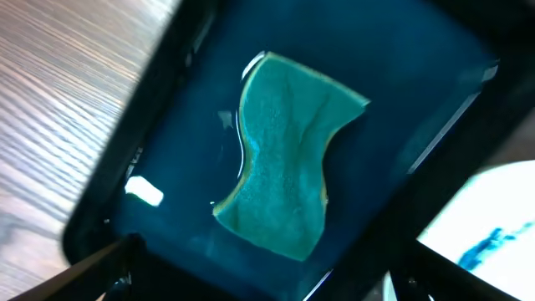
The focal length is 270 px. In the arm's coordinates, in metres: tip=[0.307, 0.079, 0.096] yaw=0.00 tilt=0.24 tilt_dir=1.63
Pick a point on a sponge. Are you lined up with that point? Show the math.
Sponge: pixel (298, 105)
Spot straight below the gripper: (268, 179)
Gap right in the picture ≈ 0.017 m
Gap up in the picture ≈ 0.045 m
Picture right, in the arm's axes = (cos(yaw), sin(yaw)) = (cos(0.00), sin(0.00)) = (1.000, 0.000)
Picture up, in the arm's axes = (-sin(yaw), cos(yaw)) = (0.000, 1.000)
Move = gap right * picture right + gap up * picture up = 0.017 * (1.000, 0.000) + 0.045 * (0.000, 1.000) = (0.017, 0.045) m
Target = tip + move = (0.307, 0.079) + (0.017, 0.045) = (0.324, 0.124) m
Length of the move = sqrt(0.017^2 + 0.045^2) = 0.048 m
Lined up (within 0.02 m)? 0.048 >= 0.02, so no
